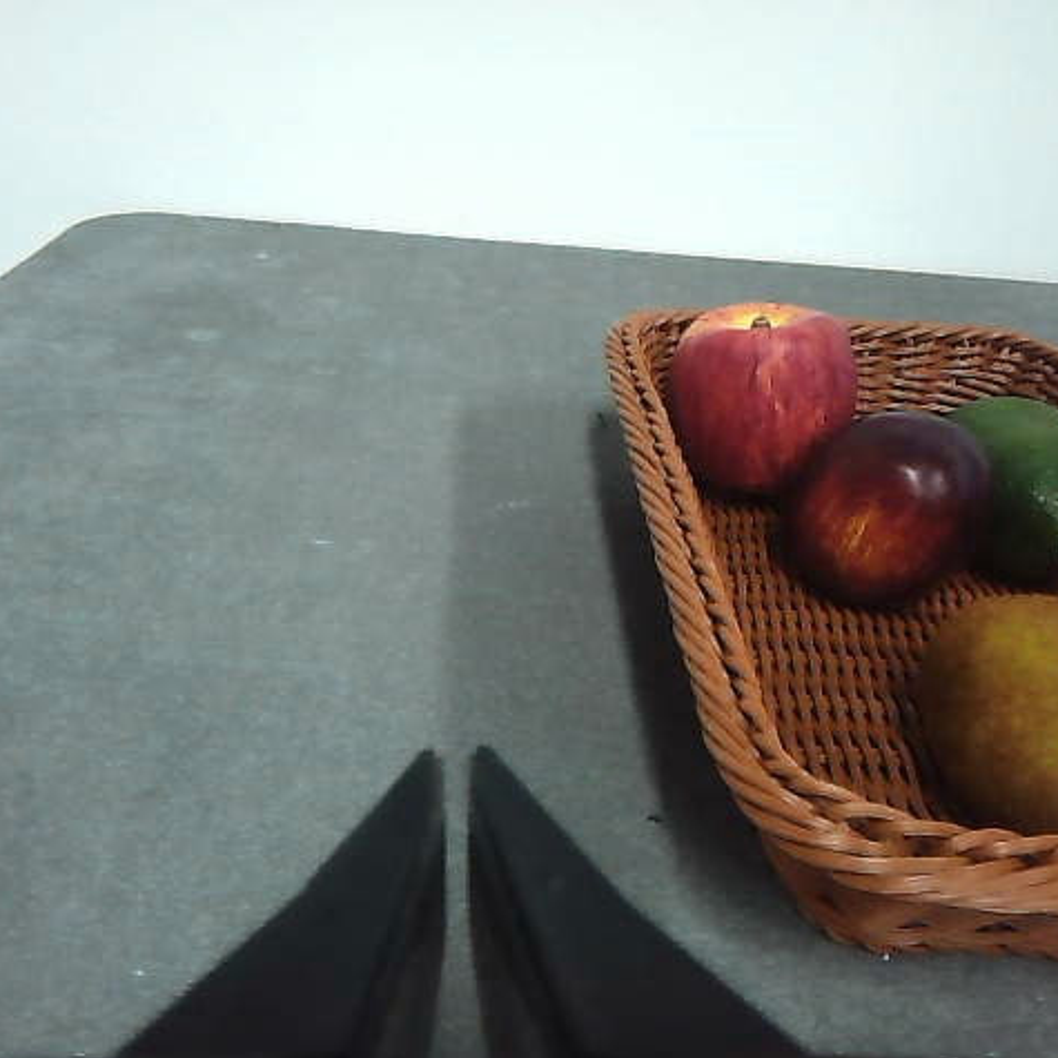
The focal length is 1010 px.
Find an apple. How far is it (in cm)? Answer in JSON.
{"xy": [758, 395], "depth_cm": 36.1}
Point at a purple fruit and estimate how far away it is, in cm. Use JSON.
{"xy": [885, 504], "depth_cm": 31.6}
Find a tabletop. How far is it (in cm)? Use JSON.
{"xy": [132, 627], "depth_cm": 32.8}
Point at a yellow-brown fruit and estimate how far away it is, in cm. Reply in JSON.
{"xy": [1043, 713], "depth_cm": 24.1}
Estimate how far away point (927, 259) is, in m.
0.714
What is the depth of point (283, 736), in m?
0.291
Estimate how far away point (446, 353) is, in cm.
53.7
